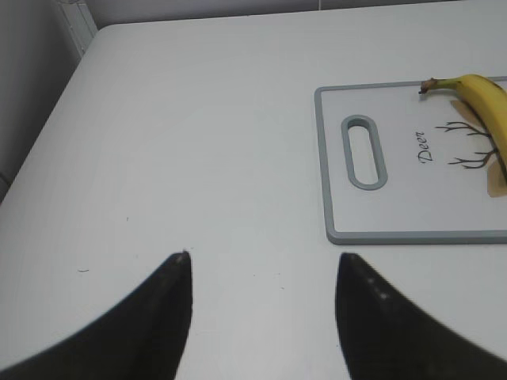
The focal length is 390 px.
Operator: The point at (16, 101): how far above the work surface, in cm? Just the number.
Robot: 3
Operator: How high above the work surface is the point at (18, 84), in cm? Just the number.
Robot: 4
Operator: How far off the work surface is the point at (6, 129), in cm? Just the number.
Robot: 2
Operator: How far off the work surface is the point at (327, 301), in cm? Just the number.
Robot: 0
